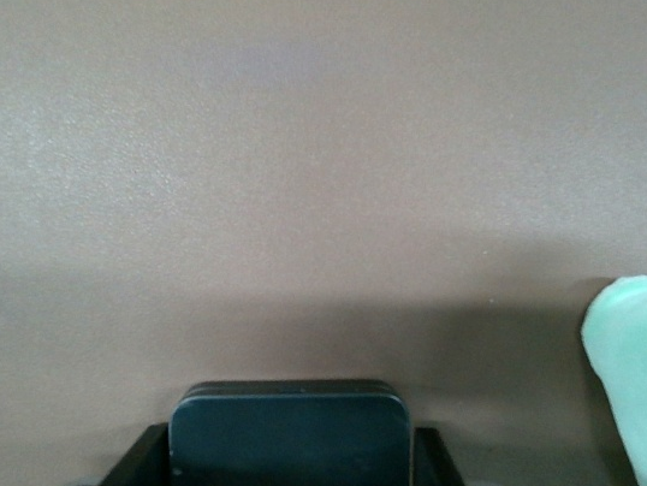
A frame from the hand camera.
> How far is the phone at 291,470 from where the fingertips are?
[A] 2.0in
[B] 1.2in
B
